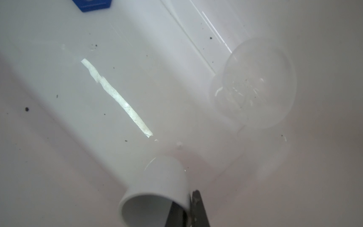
Input: Next: point [97, 52] or point [327, 213], which is closer to the camera?
Options: point [97, 52] | point [327, 213]
Output: point [97, 52]
Input: How far does point [36, 200] lie from the point of view of this shot?
Options: 139 millimeters | 472 millimeters | 870 millimeters | 256 millimeters
Output: 139 millimeters
Input: What depth would a depth sensor at the camera report for point [223, 55]?
Options: 277 millimeters | 132 millimeters
Output: 132 millimeters
Input: How far does point [241, 193] lie from the point of view of this shot?
Options: 146 millimeters | 439 millimeters | 253 millimeters
Output: 146 millimeters
Input: Does point [63, 51] lie beyond 200 millimeters of the camera?
Options: No | Yes
Output: No
